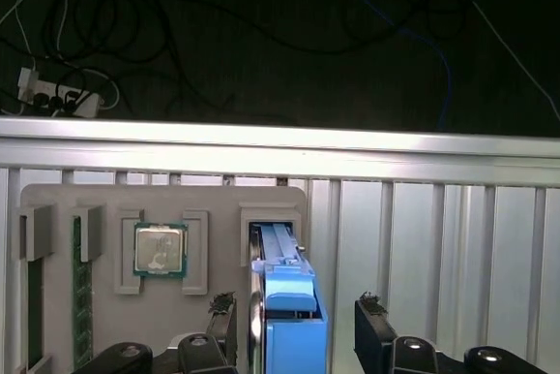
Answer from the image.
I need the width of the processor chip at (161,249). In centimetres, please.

Roughly 3.6 centimetres.

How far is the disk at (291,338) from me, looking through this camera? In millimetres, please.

Roughly 126 millimetres.

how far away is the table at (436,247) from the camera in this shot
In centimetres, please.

Roughly 28.7 centimetres.

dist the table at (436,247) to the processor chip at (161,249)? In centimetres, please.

Roughly 20.3 centimetres.

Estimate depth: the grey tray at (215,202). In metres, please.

Roughly 0.274 metres.

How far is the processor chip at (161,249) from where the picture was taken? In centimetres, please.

Roughly 26.2 centimetres.

